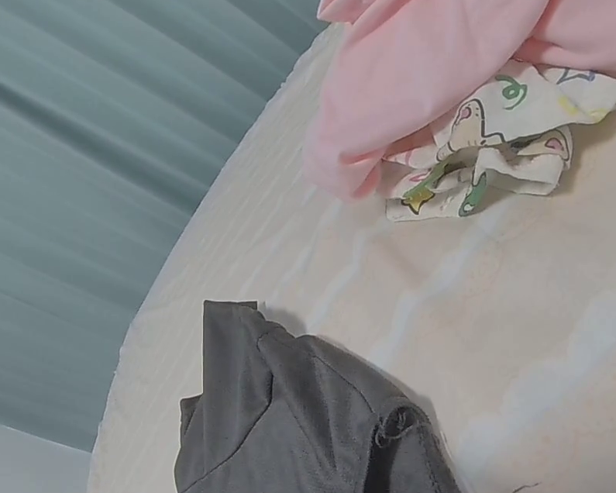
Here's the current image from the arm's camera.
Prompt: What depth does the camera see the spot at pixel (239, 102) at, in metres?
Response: 1.411 m

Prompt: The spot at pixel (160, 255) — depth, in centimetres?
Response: 165.2 cm

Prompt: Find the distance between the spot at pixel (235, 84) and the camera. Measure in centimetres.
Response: 138.1 cm

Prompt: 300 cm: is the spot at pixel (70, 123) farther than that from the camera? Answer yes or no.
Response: no

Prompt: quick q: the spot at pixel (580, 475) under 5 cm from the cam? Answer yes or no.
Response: no

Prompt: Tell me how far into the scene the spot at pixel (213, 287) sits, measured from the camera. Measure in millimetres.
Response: 544 mm

